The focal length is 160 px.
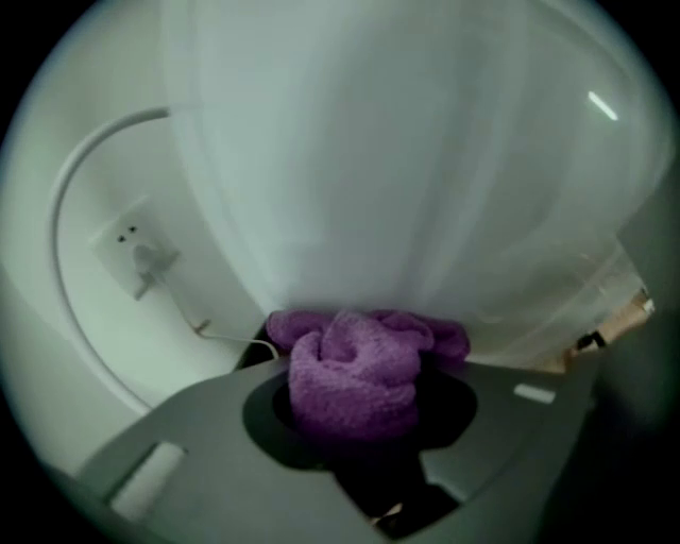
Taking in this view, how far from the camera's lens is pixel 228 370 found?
267mm

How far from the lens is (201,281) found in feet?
0.628

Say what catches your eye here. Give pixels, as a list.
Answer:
- cloth [356,372]
- water dispenser [425,159]

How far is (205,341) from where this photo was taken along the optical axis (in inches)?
8.40

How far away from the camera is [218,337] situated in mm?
238
